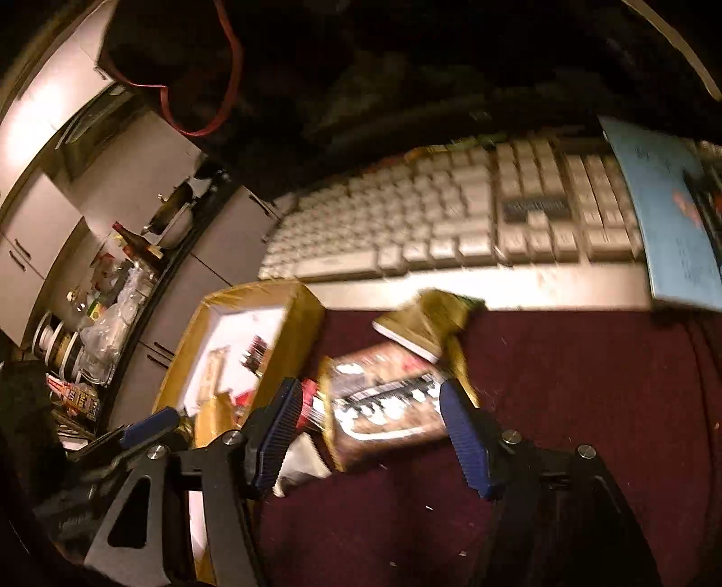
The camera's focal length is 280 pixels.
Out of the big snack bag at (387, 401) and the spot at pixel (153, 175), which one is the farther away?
The spot at pixel (153, 175)
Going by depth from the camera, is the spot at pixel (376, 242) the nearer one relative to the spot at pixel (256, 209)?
Yes
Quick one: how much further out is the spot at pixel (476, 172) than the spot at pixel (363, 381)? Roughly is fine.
34 millimetres
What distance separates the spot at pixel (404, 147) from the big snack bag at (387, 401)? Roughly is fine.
249 millimetres
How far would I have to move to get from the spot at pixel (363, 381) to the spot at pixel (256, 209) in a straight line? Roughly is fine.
1107 millimetres
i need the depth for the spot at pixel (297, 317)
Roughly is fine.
236 millimetres
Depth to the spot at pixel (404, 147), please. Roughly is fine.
259 millimetres
